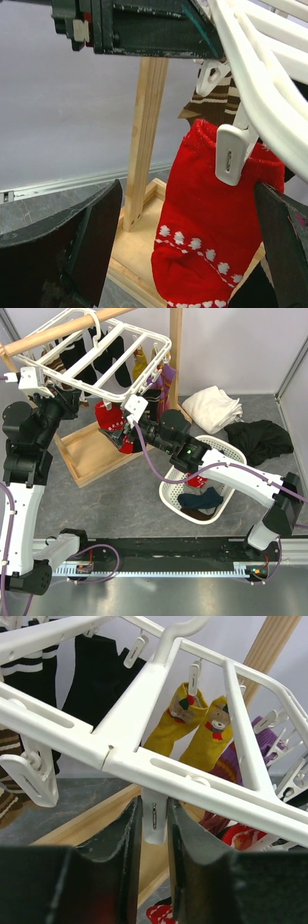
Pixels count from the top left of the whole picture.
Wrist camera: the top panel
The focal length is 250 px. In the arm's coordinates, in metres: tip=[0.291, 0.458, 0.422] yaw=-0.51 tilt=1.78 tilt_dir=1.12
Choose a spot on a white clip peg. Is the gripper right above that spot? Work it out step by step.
White clip peg: pixel (231, 154)
Going straight down, the gripper lands at: (188, 189)
Gap right in the image: about 0.015 m
Gap up in the image: about -0.003 m
Image right, in the arm's axes = (cos(yaw), sin(yaw)) = (cos(-0.51), sin(-0.51)) = (0.873, -0.488)
Image up, in the arm's axes = (-sin(yaw), cos(yaw)) = (0.488, 0.873)
Move = gap right * image right + gap up * image up = 0.015 * (0.873, -0.488) + (-0.003) * (0.488, 0.873) = (0.012, -0.010) m
Goal = tip + move = (0.291, 0.458) + (0.012, -0.010) = (0.303, 0.448) m
Distance to move = sqrt(0.012^2 + (-0.010)^2) = 0.016 m
Lined up (within 0.02 m)? 0.016 < 0.02, so yes
